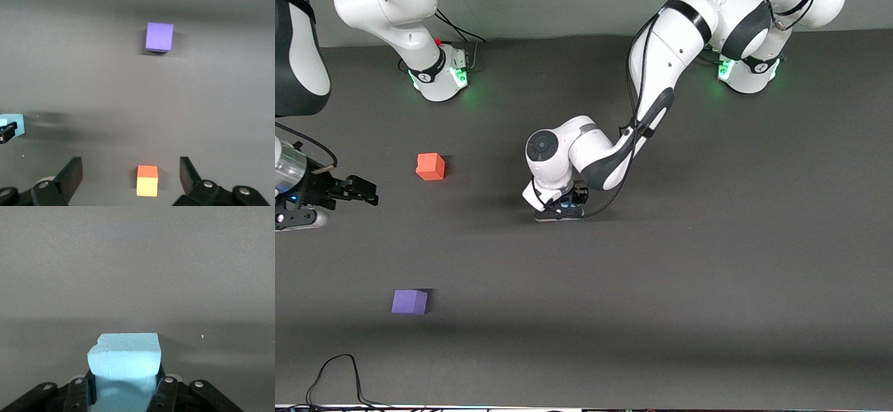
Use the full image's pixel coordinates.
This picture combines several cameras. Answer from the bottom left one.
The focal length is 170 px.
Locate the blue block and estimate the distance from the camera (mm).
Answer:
(124,356), 127 mm

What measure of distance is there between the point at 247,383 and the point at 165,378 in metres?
0.117

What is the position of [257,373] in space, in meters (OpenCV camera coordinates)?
(0.127, 0.066, 0.176)

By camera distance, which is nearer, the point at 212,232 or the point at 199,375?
the point at 212,232

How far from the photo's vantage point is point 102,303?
0.173 metres

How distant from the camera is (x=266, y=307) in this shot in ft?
0.545

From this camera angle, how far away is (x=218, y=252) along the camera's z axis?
0.162 meters

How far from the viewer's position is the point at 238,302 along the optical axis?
6.58 inches

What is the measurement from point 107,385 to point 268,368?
0.548 ft

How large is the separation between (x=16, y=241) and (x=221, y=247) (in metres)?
0.206

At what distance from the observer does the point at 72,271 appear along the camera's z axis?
17.0 cm

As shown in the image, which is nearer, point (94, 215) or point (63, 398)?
point (63, 398)

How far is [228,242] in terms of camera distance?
16.0 cm

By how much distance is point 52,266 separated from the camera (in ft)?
0.560

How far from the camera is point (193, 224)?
0.159 m

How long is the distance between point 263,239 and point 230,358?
0.122m

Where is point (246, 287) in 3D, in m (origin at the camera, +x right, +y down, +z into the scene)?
(0.107, -0.023, 0.165)

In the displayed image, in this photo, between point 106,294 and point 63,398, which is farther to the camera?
point 106,294
